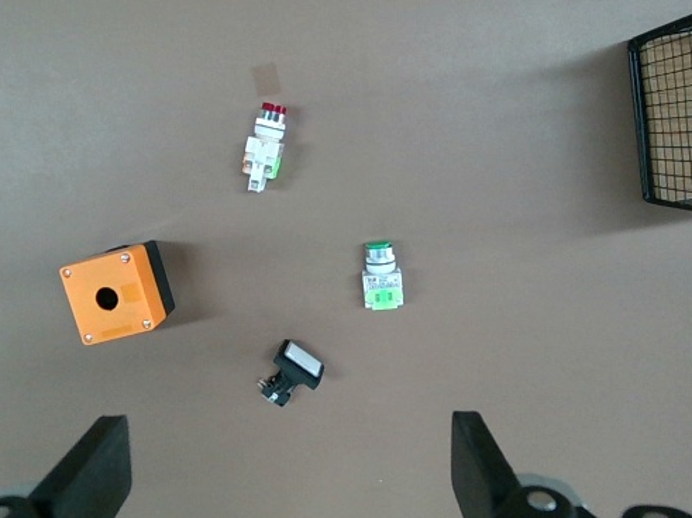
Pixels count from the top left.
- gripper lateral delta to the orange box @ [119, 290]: left 7in
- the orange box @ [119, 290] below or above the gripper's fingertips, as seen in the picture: above
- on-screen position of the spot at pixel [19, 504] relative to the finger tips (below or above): below
